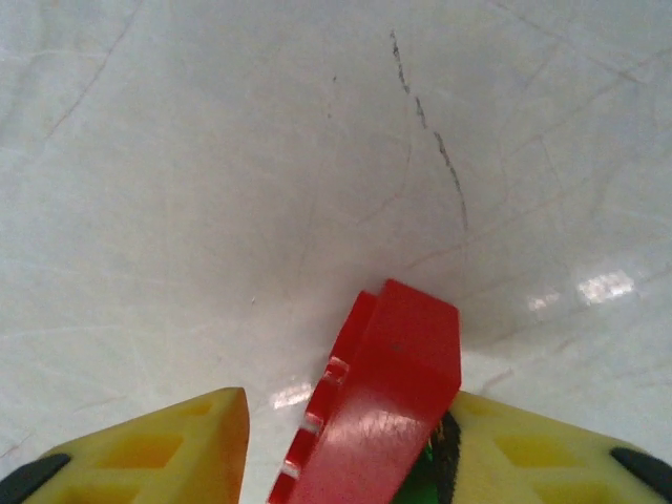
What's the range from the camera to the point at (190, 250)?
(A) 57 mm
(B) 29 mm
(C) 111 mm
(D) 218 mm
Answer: (C)
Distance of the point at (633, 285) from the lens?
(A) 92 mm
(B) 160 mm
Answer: (A)
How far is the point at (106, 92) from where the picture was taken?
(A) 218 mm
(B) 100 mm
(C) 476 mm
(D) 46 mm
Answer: (B)
